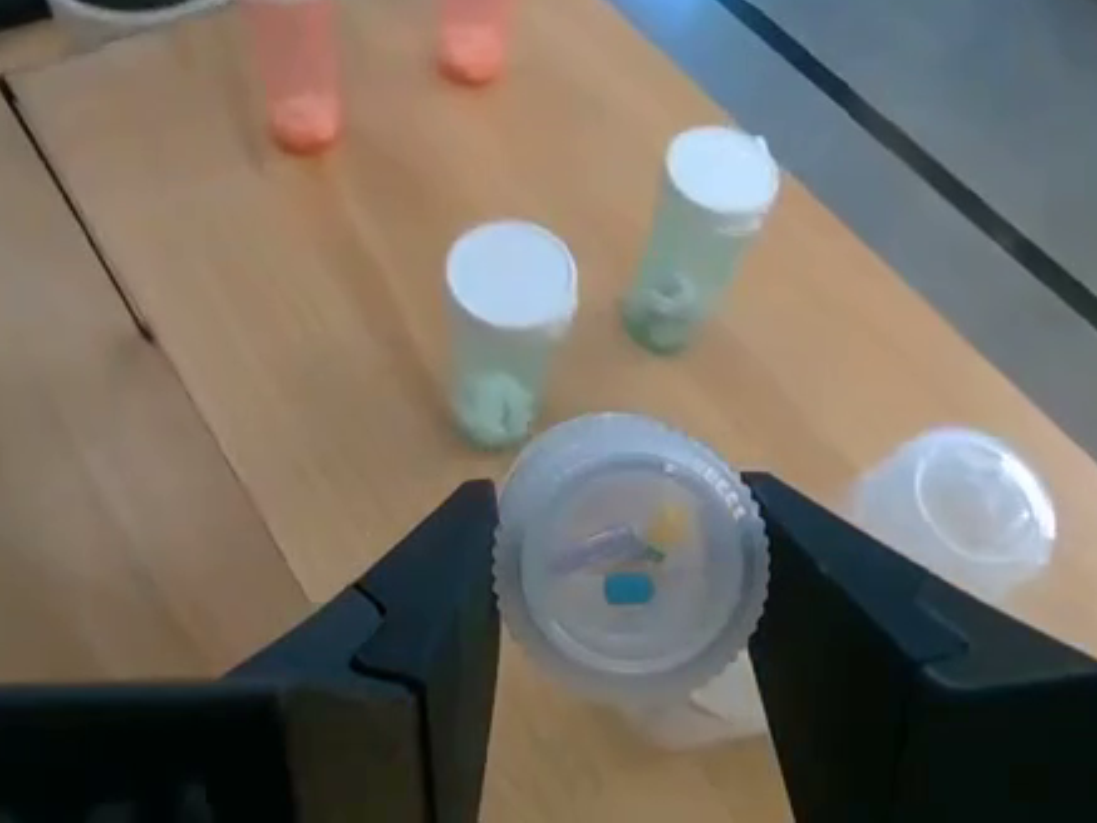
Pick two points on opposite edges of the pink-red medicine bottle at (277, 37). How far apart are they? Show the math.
Physical span ≈ 2.5 cm
Edges: (244, 44), (335, 26)
Apparent span = √((335 - 244)² + (44 - 26)²) = 93 px
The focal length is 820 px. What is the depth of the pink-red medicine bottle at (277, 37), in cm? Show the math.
Depth = focal length × physical span / apparent span = 820 × 2.5 / 93 = 22.0 cm
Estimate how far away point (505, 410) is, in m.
0.19
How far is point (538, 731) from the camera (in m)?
0.17
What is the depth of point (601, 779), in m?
0.17
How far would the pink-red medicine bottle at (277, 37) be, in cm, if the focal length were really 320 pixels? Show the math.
Depth = focal length × physical span / apparent span = 320 × 2.5 / 93 = 8.6 cm
